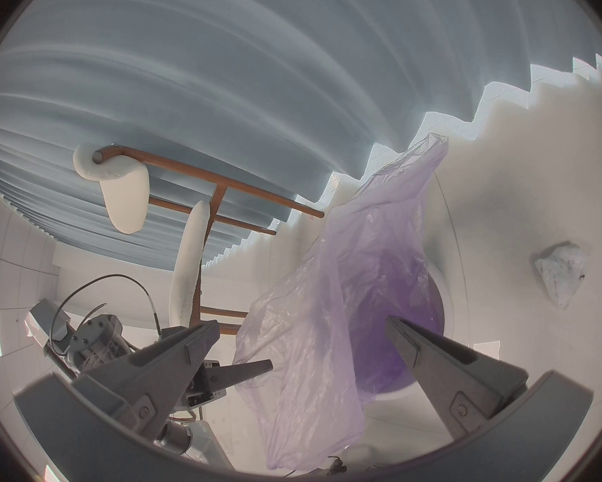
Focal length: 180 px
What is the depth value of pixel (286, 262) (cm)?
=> I'd estimate 80.4 cm.
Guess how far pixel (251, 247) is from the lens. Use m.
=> Depth: 1.101 m.
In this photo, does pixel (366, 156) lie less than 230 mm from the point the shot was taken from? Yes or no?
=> no
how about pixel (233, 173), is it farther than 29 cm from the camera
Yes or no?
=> yes
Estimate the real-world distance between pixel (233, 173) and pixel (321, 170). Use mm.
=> 303 mm
